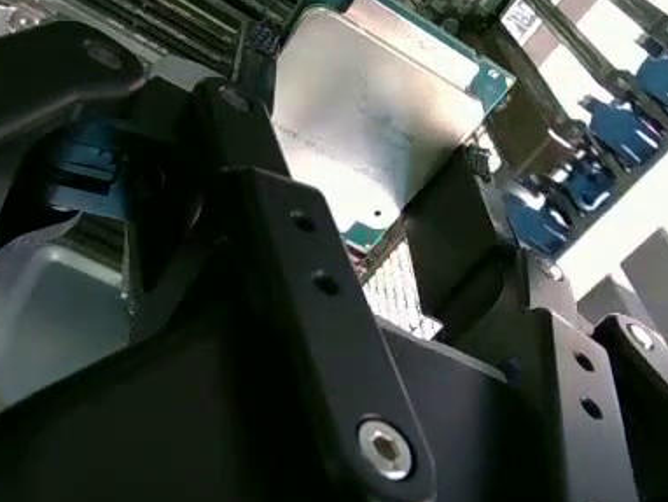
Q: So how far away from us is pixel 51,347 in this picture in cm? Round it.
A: 34 cm
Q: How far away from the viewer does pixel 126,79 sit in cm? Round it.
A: 10 cm
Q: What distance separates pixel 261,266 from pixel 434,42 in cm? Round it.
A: 8 cm
